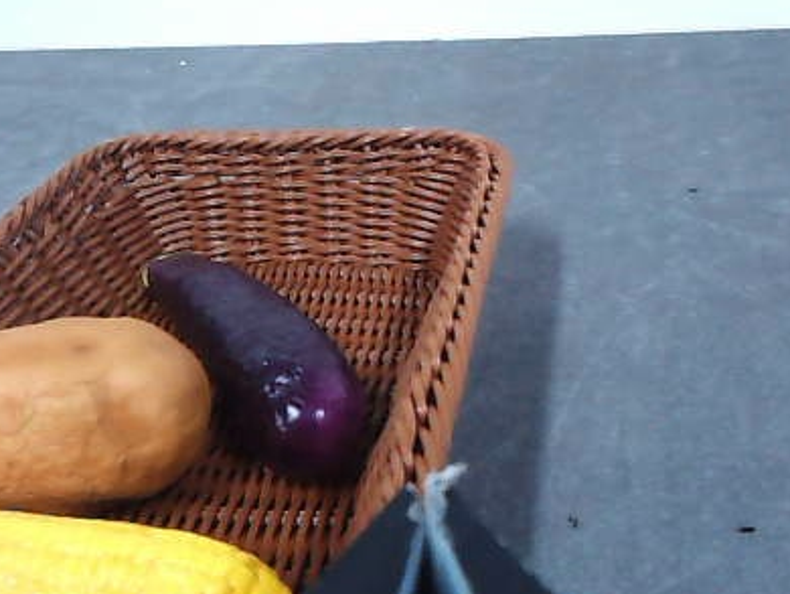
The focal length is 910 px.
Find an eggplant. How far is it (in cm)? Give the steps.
Position in the image: (262, 363)
Edges: (217, 390), (323, 330)
Apparent size = √((323 - 217)² + (390 - 330)²) = 122 px
True size ≈ 3.8 cm
Distance from the camera = focal length × true size / apparent size = 910 × 3.8 / 122 = 28.3 cm
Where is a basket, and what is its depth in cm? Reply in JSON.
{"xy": [442, 280], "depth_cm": 31.0}
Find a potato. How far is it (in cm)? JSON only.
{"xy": [49, 412], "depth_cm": 25.0}
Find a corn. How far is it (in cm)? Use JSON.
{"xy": [27, 572], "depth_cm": 21.8}
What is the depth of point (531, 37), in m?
0.718
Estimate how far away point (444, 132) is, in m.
0.393
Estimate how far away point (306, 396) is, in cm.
27.1
